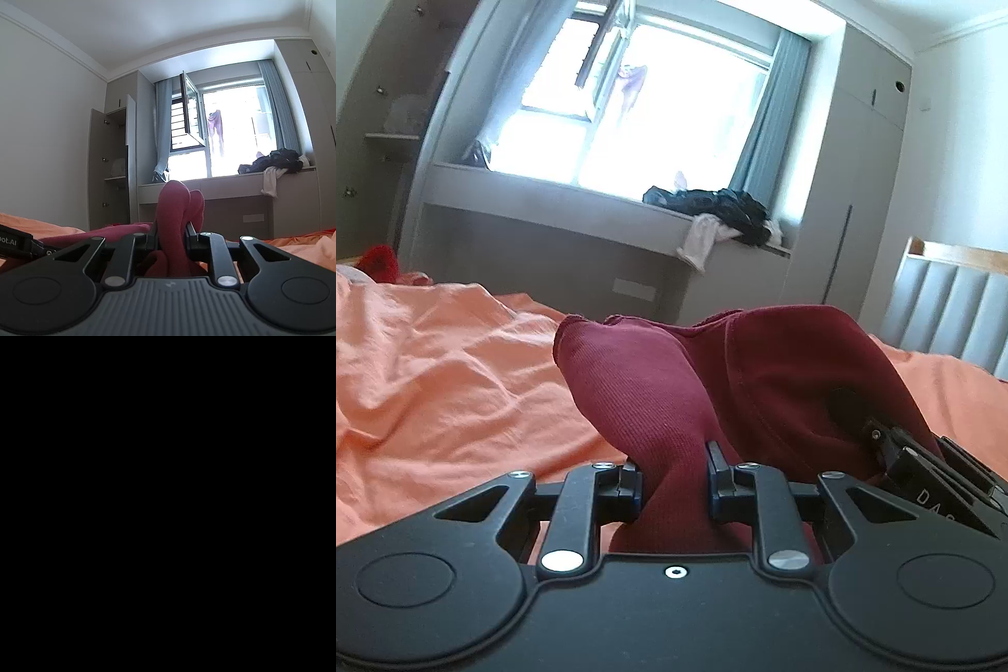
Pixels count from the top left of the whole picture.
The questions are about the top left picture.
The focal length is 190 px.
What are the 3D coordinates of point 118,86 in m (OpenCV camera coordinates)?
(-0.682, -1.120, 2.414)

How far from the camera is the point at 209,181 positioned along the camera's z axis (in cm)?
174.7

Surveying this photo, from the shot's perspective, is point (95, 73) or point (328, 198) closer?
point (328, 198)

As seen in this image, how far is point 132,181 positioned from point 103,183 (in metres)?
0.55

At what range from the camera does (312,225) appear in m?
1.27

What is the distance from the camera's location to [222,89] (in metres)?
2.53

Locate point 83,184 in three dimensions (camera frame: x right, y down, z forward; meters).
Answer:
(-0.935, 0.180, 1.993)

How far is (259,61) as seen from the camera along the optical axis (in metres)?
2.09

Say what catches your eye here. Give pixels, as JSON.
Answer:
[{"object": "window bench", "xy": [234, 185]}, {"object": "bright window", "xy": [234, 129]}]

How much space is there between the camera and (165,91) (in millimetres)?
2587

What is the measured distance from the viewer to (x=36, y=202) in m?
1.43

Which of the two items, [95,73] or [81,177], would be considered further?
[95,73]

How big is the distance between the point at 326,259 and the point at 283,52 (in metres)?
2.21

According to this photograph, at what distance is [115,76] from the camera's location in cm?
245.1

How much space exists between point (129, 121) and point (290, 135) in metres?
1.80

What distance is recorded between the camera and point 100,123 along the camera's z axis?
92.20 inches

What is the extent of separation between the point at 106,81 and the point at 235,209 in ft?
7.96
